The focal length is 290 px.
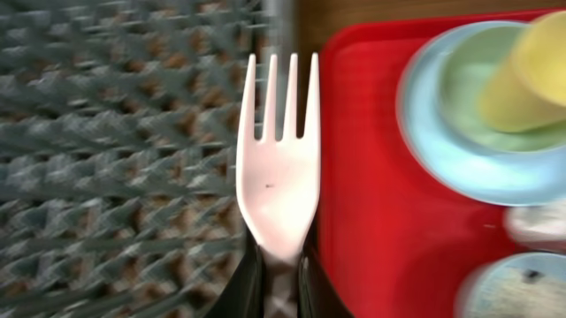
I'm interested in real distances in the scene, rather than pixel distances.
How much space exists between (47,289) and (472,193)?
1.447 ft

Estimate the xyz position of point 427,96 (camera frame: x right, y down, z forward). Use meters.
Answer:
(0.147, -0.065, 0.293)

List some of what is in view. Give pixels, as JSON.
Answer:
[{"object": "white plastic fork", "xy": [276, 168]}]

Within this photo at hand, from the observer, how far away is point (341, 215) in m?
0.288

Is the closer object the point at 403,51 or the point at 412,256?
the point at 412,256

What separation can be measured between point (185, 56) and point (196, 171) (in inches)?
5.67

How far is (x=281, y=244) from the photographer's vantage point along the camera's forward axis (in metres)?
0.092

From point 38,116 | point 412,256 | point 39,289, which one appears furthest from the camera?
point 38,116

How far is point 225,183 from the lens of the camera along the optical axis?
0.304 metres

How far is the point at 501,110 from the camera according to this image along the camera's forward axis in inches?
9.47

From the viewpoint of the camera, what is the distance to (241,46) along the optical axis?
0.341 meters

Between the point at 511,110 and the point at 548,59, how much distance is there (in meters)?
0.042

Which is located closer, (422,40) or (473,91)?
(473,91)

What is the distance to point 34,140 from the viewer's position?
33.4cm

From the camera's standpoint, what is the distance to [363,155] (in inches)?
11.73

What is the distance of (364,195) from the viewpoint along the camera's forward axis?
289 millimetres

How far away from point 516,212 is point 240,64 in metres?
0.313

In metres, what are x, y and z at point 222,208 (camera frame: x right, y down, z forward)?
(-0.066, 0.051, 0.306)
